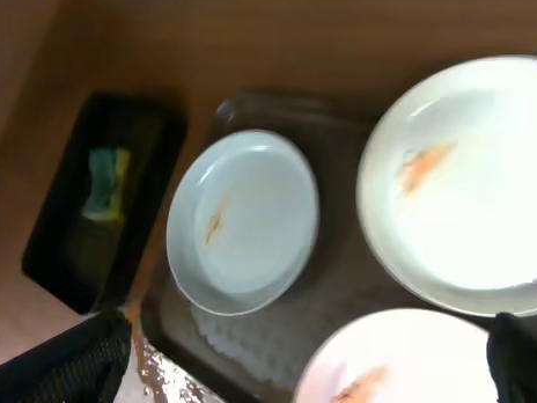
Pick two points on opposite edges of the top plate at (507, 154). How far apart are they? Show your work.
Actual span ~ 16.9 cm
Edge pixels: (476, 60), (532, 284)
Span in pixels = sqrt((532 - 476)**2 + (284 - 60)**2) = 231 px
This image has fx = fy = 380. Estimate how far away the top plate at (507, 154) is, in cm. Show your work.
Distance from the camera = focal length * actual span / span in pixels = 380 * 16.9 / 231 = 27.8 cm
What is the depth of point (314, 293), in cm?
34.2
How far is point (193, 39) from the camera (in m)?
0.526
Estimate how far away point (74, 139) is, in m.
0.542
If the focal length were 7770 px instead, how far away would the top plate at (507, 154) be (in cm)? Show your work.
Distance from the camera = focal length * actual span / span in pixels = 7770 * 16.9 / 231 = 568.5 cm
